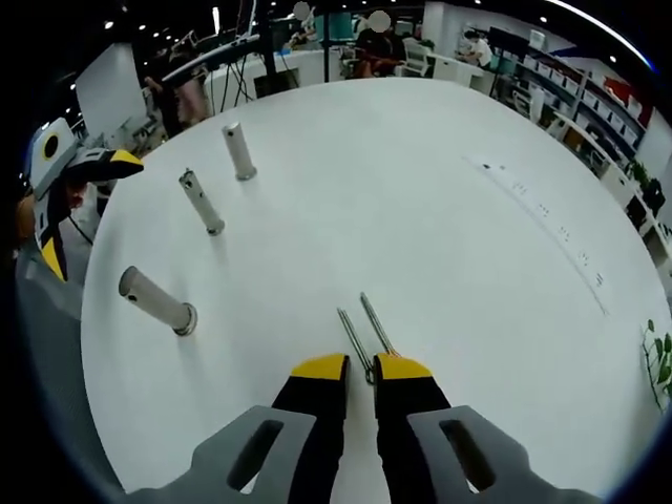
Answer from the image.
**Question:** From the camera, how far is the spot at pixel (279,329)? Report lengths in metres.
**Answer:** 0.132 m

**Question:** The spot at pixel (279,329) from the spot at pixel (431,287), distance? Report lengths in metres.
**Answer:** 0.106 m

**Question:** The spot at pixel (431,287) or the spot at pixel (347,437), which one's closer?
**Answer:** the spot at pixel (347,437)

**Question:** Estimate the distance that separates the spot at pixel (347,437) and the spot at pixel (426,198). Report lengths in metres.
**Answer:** 0.202 m

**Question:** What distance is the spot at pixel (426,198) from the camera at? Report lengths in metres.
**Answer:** 0.198 m

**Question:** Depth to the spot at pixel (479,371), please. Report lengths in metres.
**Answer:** 0.114 m

